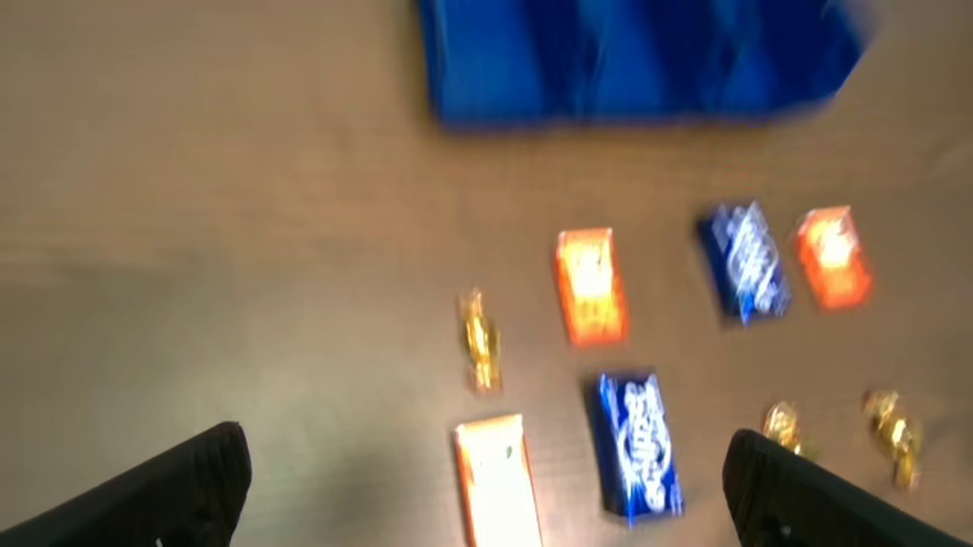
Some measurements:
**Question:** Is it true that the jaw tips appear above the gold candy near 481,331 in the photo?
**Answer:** no

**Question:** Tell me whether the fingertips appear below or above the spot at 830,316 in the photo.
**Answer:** below

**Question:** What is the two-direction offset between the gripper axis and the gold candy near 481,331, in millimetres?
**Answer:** 3 millimetres left, 92 millimetres down

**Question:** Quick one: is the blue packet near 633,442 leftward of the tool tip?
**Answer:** no

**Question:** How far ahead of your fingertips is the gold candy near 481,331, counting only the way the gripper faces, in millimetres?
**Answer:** 187 millimetres

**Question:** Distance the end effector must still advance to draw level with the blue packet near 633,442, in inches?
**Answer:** 5.6 inches

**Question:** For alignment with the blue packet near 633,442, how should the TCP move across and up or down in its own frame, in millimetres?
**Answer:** 85 millimetres right, 137 millimetres down

